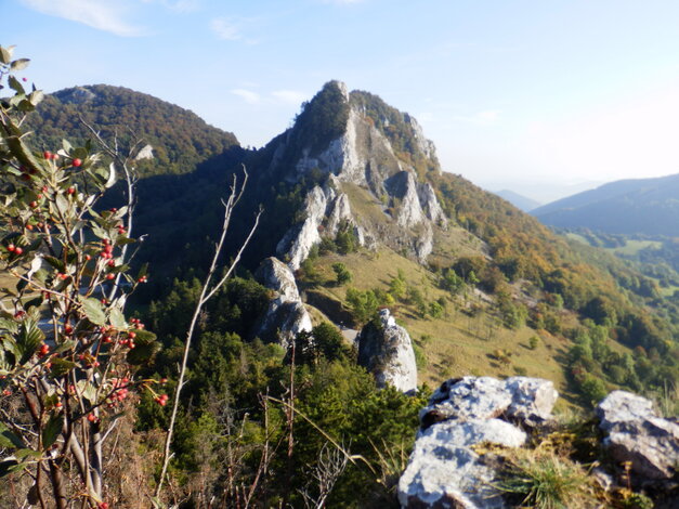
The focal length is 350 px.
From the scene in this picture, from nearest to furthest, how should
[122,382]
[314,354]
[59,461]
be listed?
[59,461]
[122,382]
[314,354]

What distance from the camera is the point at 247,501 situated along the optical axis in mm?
2494

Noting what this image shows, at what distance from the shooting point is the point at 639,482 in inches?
178

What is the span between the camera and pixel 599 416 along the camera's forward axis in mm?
5438

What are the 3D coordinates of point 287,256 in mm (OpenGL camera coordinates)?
(-8530, -267, -57469)

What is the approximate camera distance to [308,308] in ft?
146

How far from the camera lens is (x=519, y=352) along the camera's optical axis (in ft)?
190

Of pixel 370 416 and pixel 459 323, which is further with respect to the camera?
pixel 459 323

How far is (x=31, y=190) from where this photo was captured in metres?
1.93

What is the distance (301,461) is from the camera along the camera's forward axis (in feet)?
43.5

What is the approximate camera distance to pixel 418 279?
6906 cm

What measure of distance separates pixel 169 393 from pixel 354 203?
196ft

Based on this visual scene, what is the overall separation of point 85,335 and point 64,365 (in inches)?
15.1

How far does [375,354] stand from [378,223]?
46.3 metres

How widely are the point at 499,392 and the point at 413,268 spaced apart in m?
67.5

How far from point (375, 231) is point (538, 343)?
37.4 meters

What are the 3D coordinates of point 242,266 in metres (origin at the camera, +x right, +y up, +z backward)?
(-17.85, -2.28, -64.12)

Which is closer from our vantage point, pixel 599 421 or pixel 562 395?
pixel 599 421

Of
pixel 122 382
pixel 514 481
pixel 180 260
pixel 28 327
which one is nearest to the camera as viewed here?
pixel 28 327

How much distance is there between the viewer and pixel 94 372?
91.9 inches

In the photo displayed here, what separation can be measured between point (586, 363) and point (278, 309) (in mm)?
54485

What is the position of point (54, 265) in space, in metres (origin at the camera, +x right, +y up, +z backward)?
(-1.53, -0.06, -1.89)
